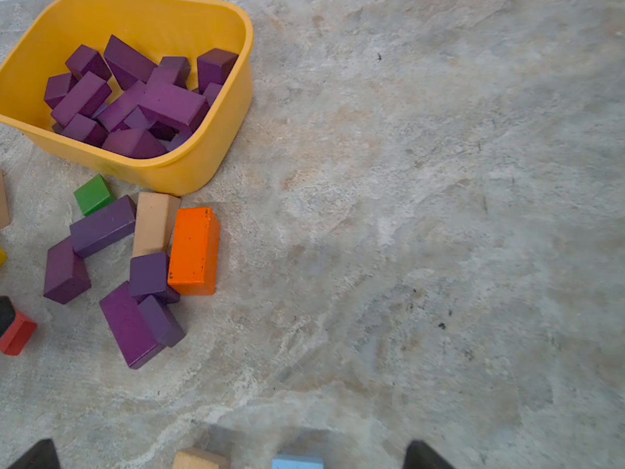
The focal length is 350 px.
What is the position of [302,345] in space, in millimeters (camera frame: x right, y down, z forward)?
(-10, 80, 270)

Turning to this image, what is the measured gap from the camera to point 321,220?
31.3cm

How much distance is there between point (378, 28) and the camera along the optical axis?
0.40 m

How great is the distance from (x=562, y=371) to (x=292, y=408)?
179mm

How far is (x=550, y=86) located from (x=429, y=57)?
4.00 inches

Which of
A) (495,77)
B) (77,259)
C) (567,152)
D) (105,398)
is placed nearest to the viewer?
(105,398)

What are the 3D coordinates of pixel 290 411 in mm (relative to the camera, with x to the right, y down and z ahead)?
(-18, 121, 251)

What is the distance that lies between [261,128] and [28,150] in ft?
0.94

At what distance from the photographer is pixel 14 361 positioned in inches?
10.35

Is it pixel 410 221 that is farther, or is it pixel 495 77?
pixel 495 77

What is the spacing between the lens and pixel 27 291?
0.956ft

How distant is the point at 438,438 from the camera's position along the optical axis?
24.7 centimetres

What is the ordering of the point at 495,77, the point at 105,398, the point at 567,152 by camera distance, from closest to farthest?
the point at 105,398 → the point at 567,152 → the point at 495,77

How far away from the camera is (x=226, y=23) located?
1.049 feet

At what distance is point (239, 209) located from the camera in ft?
1.05

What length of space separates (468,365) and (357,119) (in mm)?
217

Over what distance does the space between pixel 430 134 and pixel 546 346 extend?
0.18m

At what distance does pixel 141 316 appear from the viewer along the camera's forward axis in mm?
259

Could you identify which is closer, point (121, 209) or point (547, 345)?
point (547, 345)

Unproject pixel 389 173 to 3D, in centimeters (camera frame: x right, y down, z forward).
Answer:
(6.2, -4.8, 33.0)

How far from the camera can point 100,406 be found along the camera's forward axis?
24.9cm

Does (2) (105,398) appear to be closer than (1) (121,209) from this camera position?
Yes

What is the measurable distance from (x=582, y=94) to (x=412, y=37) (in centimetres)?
15.0
